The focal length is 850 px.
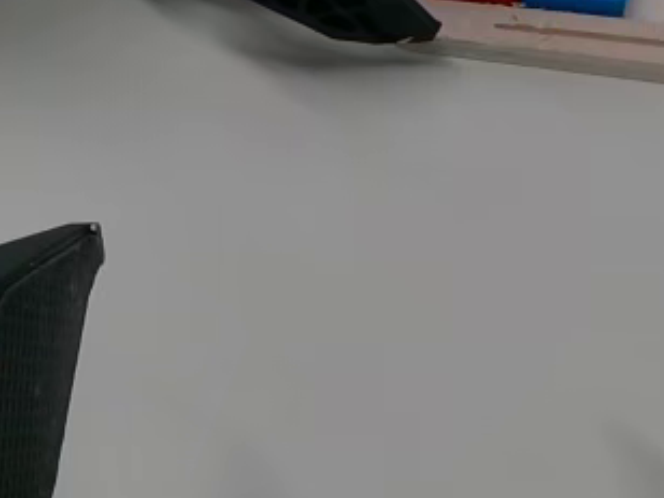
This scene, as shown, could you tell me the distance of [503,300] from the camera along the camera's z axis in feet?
0.66

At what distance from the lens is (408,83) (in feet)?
0.81

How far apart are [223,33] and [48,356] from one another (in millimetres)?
202

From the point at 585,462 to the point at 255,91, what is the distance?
0.14 m

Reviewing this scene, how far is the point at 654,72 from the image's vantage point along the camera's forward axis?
9.27 inches

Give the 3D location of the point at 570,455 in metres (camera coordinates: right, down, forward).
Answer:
(0.047, 0.041, 0.176)

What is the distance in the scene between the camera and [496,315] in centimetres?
19.9

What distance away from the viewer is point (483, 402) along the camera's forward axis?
18.6 cm

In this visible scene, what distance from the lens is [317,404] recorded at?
193 mm

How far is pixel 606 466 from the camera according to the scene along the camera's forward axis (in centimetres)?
17.2

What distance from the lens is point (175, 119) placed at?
9.83 inches

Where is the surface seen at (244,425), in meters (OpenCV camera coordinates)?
(-0.019, 0.039, 0.192)

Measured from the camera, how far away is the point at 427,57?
254 mm

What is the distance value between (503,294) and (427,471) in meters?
0.04

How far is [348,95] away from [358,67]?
0.041 ft

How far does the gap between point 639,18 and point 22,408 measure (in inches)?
8.73

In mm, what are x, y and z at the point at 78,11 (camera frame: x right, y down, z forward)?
(-87, -81, 284)
